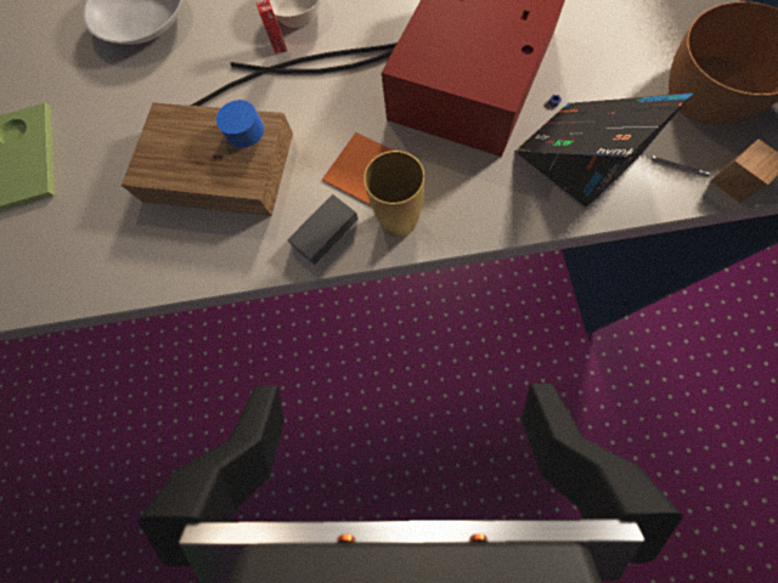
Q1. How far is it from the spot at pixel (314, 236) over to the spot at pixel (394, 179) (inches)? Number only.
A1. 4

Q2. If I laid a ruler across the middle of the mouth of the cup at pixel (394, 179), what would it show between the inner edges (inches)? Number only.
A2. 2

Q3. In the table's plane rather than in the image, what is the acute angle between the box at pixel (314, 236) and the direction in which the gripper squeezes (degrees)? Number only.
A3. 48

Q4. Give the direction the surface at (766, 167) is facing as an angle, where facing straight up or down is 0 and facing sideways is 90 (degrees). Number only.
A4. 0

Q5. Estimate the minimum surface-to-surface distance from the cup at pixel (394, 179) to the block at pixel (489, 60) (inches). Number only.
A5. 4

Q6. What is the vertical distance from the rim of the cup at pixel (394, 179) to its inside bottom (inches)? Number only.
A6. 4

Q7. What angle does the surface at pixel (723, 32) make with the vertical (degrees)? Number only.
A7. 13

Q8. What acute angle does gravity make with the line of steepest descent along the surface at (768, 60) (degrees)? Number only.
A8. 17

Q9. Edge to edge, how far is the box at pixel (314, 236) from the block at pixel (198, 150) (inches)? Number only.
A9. 2

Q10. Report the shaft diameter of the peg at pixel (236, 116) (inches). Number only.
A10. 2

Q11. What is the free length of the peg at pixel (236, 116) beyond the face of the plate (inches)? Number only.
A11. 1

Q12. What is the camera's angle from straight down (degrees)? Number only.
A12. 17

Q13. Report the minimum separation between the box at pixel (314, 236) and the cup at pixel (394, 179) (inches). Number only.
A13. 1

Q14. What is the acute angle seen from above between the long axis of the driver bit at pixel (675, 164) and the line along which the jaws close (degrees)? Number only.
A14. 24

